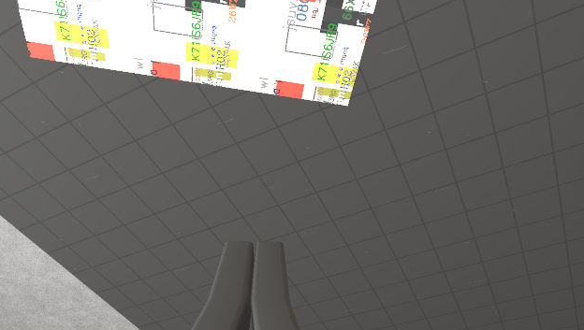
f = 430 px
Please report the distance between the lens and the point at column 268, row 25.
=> 36.4 cm
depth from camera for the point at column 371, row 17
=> 35.7 cm
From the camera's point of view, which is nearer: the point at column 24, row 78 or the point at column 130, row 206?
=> the point at column 24, row 78
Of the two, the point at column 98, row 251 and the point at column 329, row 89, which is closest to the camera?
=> the point at column 329, row 89
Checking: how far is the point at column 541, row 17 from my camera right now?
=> 35.4 cm
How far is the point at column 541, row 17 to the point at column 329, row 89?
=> 18.0 cm
